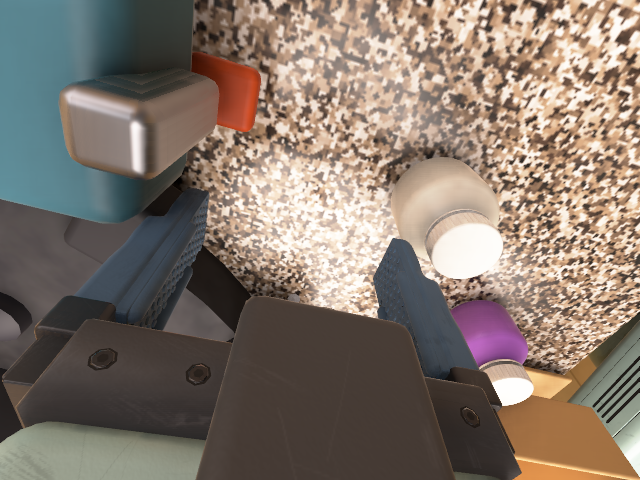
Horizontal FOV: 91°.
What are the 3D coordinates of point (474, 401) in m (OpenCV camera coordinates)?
(0.037, 0.039, 0.076)

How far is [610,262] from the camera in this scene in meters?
0.22

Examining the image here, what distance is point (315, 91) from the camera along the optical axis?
164 mm

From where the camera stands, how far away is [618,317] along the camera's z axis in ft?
0.80

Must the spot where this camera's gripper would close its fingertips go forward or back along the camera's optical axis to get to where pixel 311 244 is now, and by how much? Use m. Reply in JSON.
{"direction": "forward", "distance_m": 0.059}

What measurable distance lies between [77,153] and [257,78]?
79 millimetres

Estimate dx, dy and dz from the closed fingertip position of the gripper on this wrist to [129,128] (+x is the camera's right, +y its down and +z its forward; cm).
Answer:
(-3.2, -2.4, -8.8)

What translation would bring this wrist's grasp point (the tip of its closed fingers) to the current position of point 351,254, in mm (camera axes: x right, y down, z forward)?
(33, 11, 62)

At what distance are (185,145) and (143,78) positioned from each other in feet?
0.06

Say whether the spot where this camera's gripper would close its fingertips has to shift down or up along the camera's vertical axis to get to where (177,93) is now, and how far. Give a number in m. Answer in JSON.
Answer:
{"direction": "up", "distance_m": 0.039}

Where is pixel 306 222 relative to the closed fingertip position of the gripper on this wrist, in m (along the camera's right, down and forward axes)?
(0.002, -0.011, 0.049)

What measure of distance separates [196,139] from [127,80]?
2.4cm

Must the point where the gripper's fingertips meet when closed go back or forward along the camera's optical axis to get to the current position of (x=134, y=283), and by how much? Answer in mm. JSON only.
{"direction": "back", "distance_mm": 69}

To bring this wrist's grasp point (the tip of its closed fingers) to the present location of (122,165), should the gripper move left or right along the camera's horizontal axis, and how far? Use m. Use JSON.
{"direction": "left", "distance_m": 0.036}

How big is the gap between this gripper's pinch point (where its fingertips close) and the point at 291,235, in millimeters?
56

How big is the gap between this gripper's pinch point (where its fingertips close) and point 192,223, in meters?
0.05

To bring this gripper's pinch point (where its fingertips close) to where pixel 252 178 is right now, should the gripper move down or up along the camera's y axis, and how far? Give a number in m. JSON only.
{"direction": "up", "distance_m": 0.037}

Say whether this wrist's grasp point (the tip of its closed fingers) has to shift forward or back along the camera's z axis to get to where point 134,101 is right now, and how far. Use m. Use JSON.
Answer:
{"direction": "back", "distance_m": 0.088}

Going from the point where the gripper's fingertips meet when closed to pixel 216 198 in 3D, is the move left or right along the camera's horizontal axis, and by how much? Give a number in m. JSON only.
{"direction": "left", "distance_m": 0.055}

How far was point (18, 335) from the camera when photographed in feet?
0.63
